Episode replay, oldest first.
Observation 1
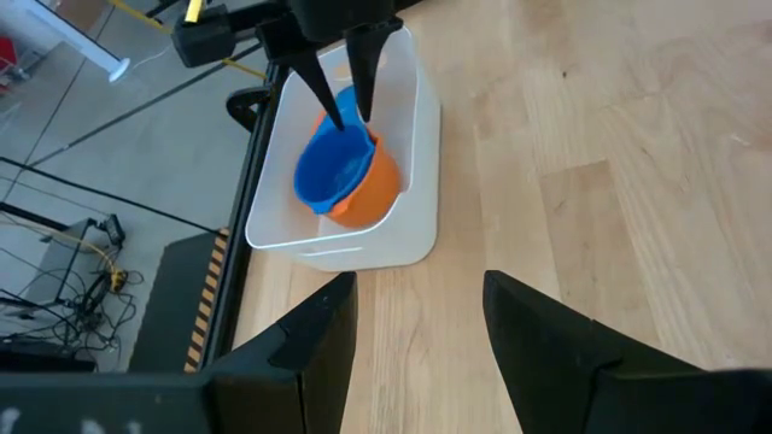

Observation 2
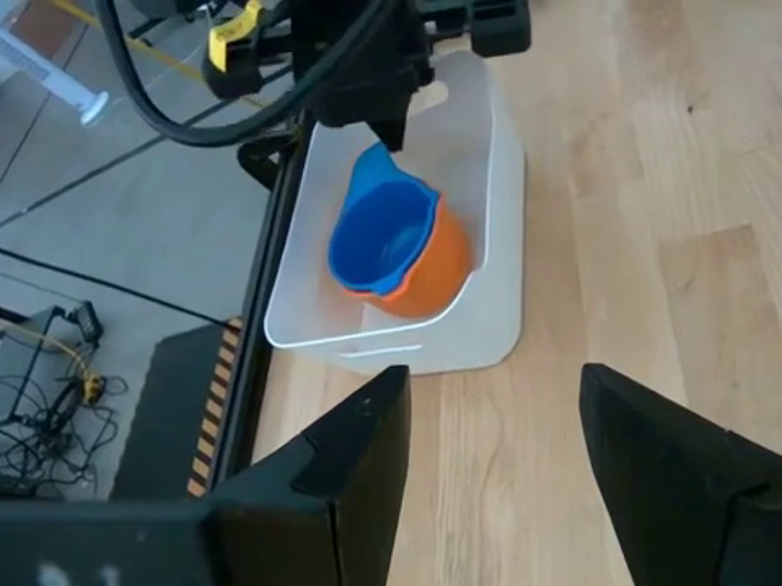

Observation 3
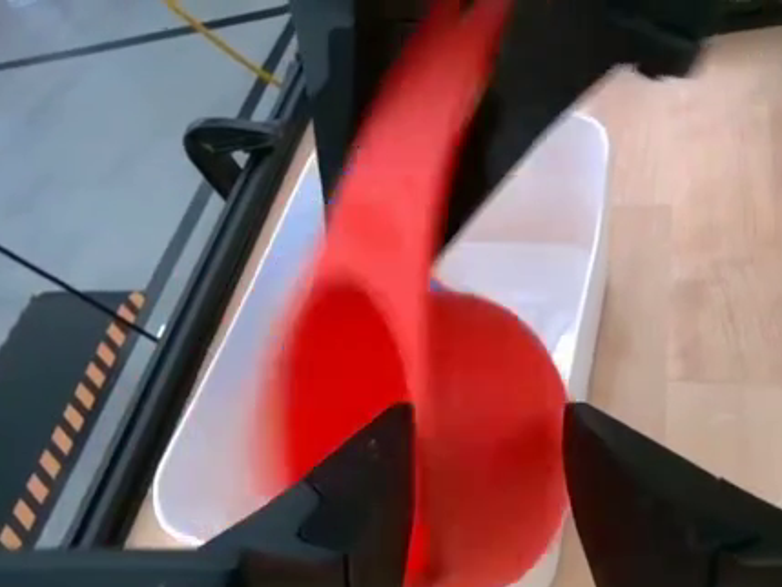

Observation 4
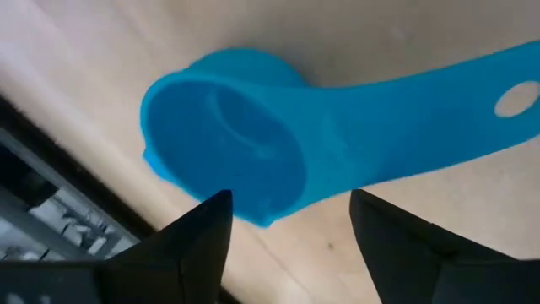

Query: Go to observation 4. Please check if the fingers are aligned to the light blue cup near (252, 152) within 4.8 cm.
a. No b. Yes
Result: b. Yes
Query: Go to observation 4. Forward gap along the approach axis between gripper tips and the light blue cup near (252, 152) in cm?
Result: 3.1 cm
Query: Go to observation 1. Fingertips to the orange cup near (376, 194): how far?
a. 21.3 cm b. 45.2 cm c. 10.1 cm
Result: a. 21.3 cm
